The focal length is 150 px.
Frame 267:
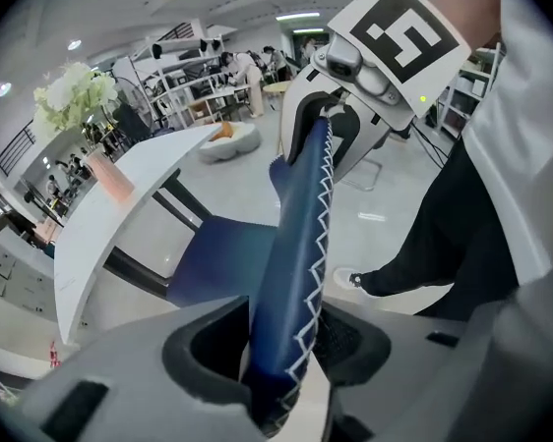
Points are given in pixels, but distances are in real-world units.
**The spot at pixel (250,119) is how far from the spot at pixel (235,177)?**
185.5 cm

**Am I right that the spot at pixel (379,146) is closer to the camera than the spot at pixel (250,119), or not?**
yep

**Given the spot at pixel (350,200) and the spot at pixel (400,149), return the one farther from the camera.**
the spot at pixel (400,149)

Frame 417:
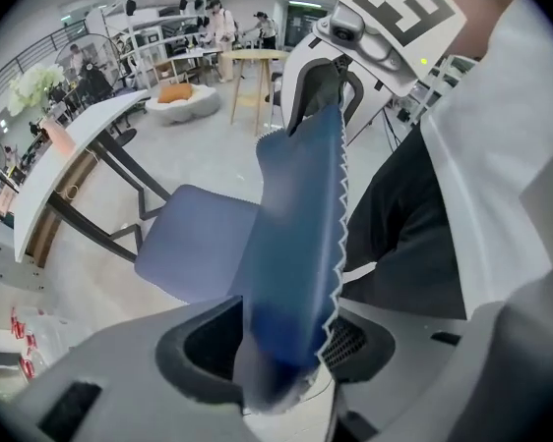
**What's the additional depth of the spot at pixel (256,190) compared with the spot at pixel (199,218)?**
62.5 cm

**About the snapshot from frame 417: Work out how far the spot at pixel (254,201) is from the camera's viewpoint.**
104.2 cm

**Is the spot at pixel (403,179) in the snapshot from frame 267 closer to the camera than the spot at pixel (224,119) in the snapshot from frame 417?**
yep

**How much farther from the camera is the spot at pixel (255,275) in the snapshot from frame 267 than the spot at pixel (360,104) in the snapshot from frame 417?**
33.3 cm

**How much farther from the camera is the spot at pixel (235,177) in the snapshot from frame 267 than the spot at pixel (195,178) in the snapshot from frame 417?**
39.6 cm

